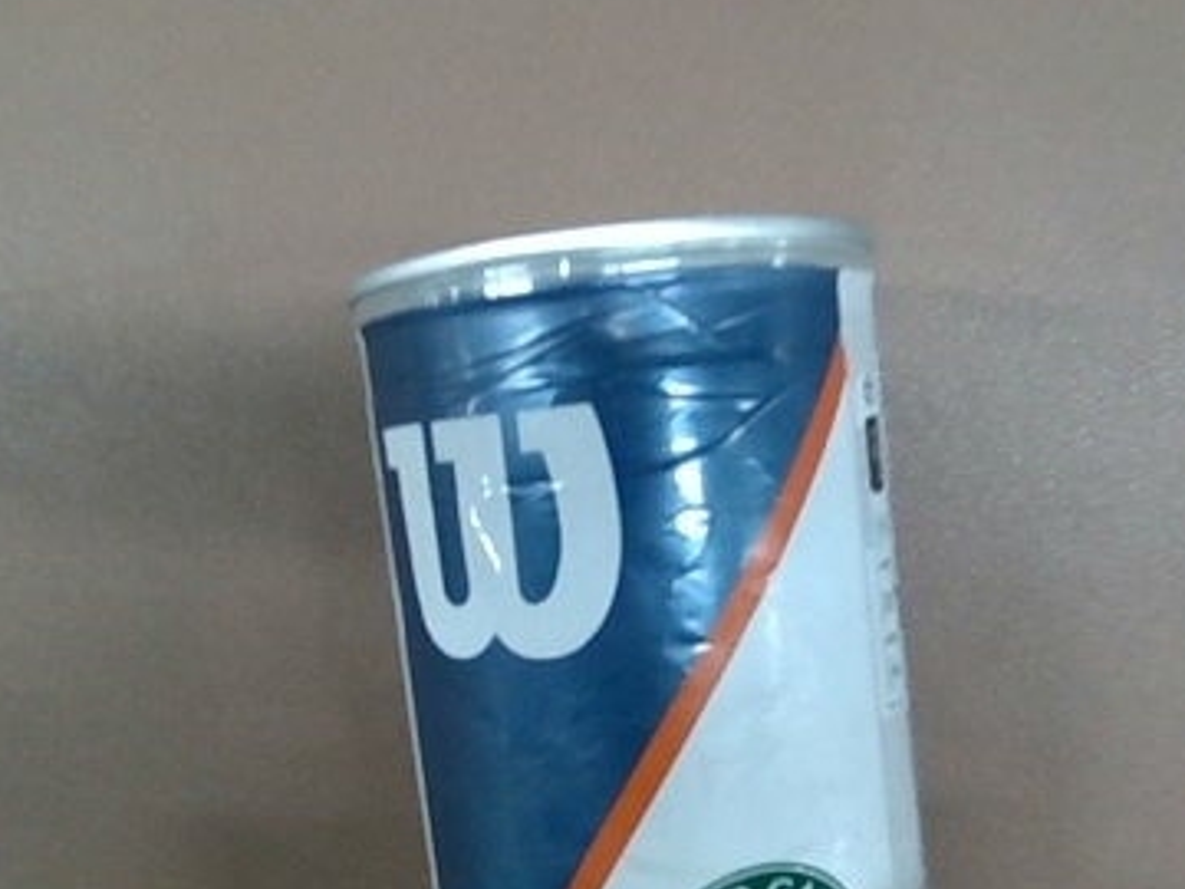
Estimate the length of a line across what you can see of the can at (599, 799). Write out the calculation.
True span ≈ 6.2 cm
Edge pixels: (426, 815), (914, 771)
Span in the image = sqrt((914 - 426)^2 + (815 - 771)^2) = 490 px
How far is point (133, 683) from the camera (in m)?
0.24
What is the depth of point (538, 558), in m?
0.14
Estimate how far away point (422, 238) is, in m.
0.23
